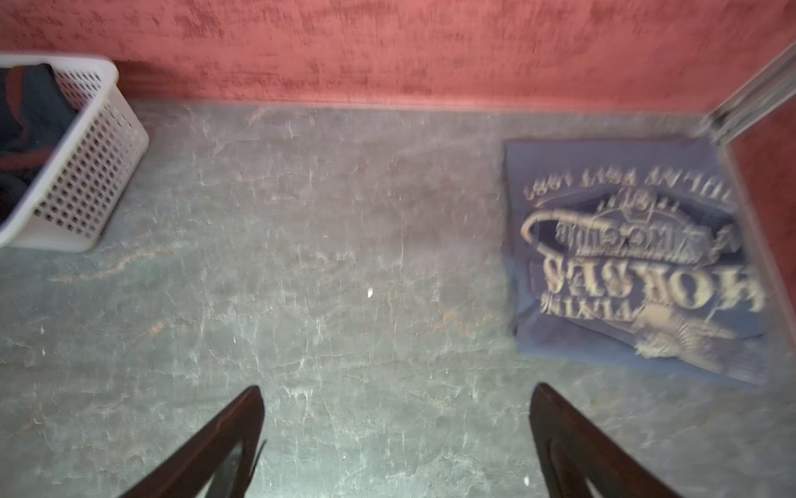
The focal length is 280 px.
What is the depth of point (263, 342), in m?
0.33
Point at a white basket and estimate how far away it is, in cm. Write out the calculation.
Location: (73, 175)
Edges: (74, 56), (74, 251)
Size in pixels = 251 - 56 = 195 px
Actual size ≈ 25.2 cm
Depth = focal length * actual size / size in pixels = 280 * 25.2 / 195 = 36.2 cm
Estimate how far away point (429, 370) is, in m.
0.31
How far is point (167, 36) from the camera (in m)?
0.41
